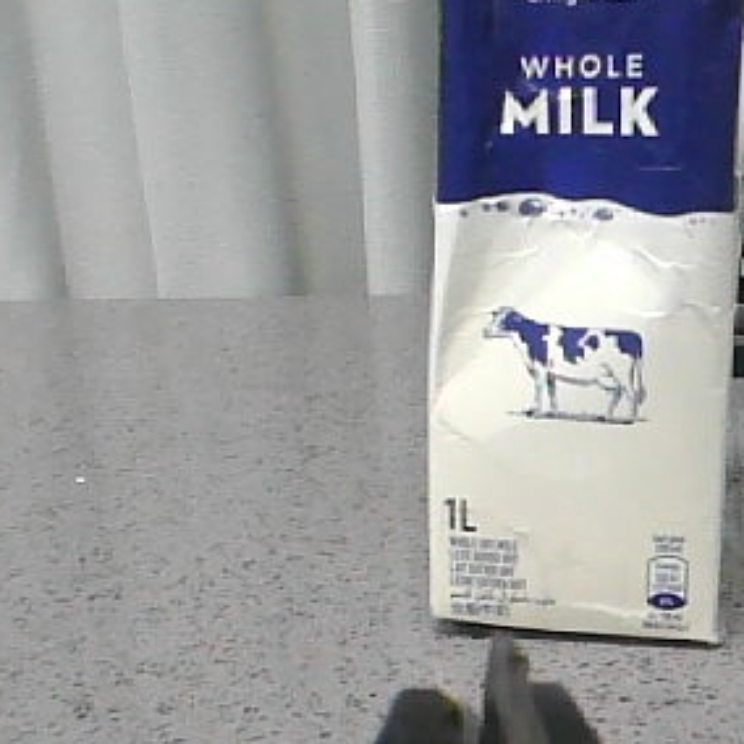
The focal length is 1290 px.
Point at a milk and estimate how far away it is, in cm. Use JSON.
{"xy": [585, 273], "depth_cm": 29.7}
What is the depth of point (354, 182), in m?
0.694
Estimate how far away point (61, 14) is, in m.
0.663
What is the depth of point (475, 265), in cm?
30.2
